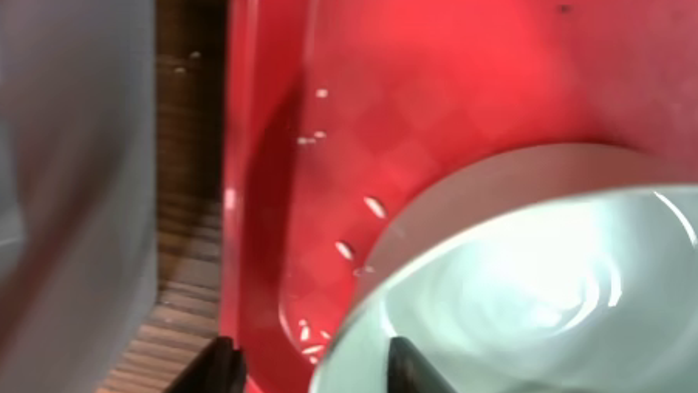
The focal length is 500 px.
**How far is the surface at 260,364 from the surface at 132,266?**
4.9 centimeters.

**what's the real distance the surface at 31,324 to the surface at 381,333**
8.1 centimeters.

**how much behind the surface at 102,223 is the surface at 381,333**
2.2 centimeters.

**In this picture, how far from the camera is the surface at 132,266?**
13.3 centimeters.

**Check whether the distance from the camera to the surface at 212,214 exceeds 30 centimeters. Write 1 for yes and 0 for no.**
0

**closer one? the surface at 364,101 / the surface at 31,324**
The surface at 31,324.

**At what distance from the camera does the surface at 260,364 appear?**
15.3 centimeters.

